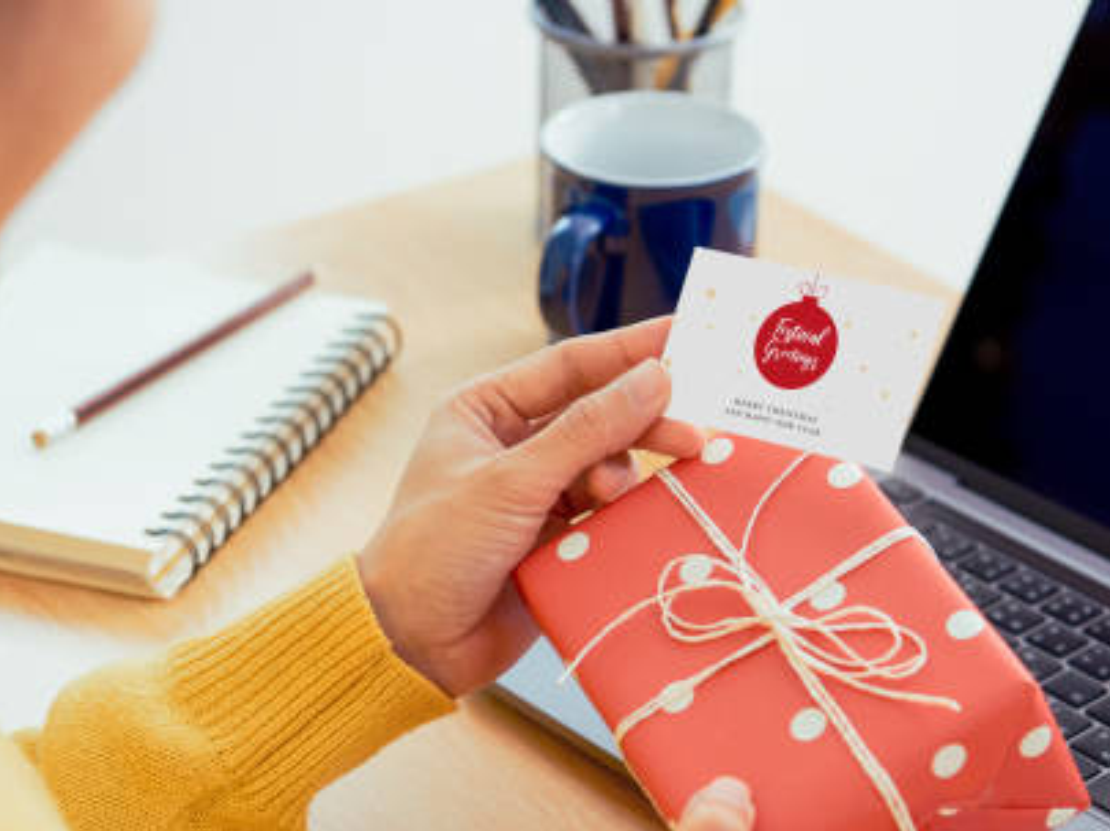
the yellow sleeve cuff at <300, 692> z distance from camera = 87.6 centimetres.
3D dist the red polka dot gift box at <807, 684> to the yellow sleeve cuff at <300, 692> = 18.3 centimetres.
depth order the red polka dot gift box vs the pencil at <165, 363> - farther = The pencil.
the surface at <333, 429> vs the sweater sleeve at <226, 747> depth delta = 20.6 centimetres.
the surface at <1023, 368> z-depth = 101.5 centimetres.
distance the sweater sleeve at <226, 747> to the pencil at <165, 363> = 24.2 centimetres.
